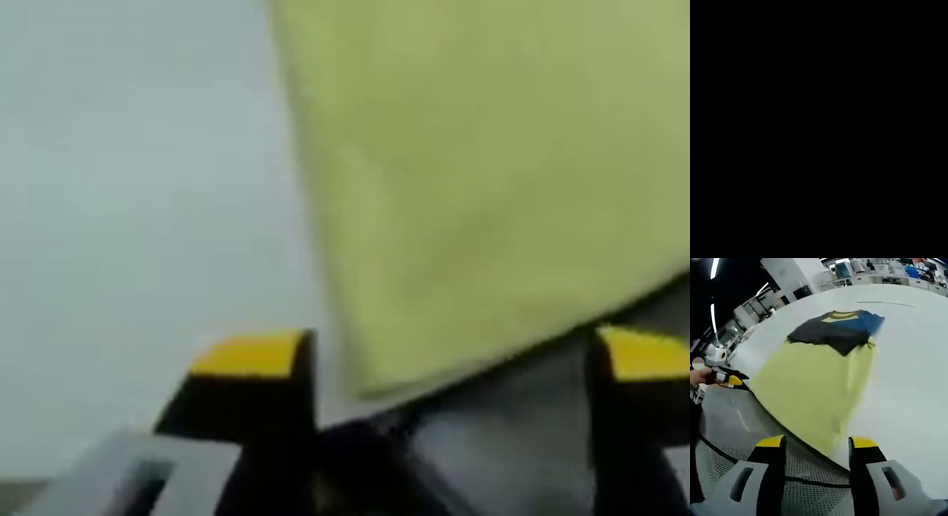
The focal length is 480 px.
> What is the Euclidean distance between point (235, 3) and the yellow-green template seen at (520, 124)? Roughly is fine.
126 mm
> Of the yellow-green template seen at (520, 124) and point (219, 448), is the latter farther from the camera?
no
> Is it point (73, 317) or point (488, 184) that's farther from the camera?
point (488, 184)
> How far away from the viewer does point (606, 194) sit? Roughly is fine.
190 mm
> Say the depth of point (235, 3). Roughly is fine.
165 mm
> What's the distance to point (165, 32) from the camera position? Roughly is fine.
155 mm
> what is distance between point (488, 184) and point (219, 448)
Roughly is fine.
138 mm
> What's the depth to point (524, 81)? Roughly is fine.
191 mm
